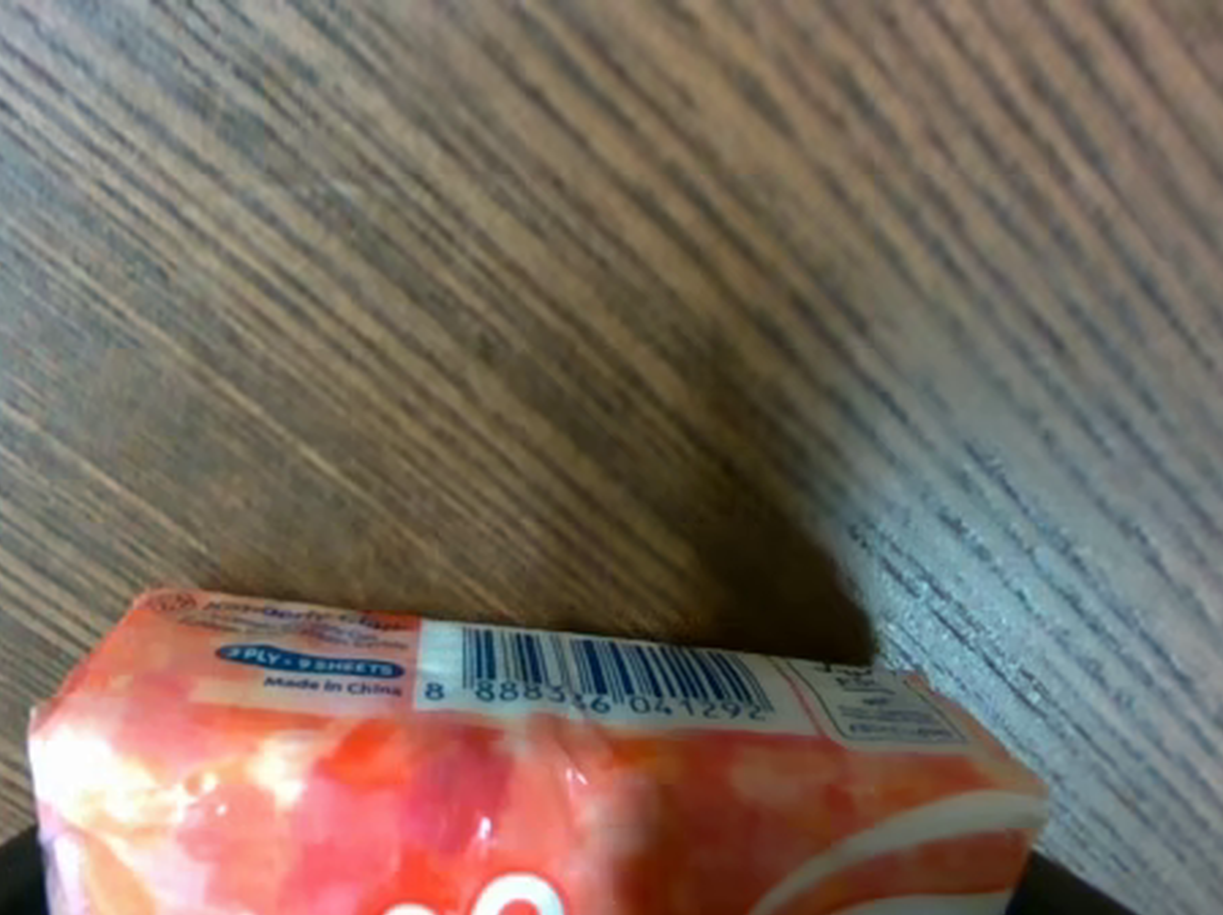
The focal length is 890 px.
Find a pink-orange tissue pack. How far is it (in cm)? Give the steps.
Location: (527, 791)
Edge pixels: (34, 784), (1041, 784)
Apparent size = 1041 - 34 = 1007 px
True size ≈ 7.3 cm
Depth = focal length * true size / apparent size = 890 * 7.3 / 1007 = 6.5 cm
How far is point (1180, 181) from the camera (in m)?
0.072
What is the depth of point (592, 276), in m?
0.075
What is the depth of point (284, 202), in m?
0.073
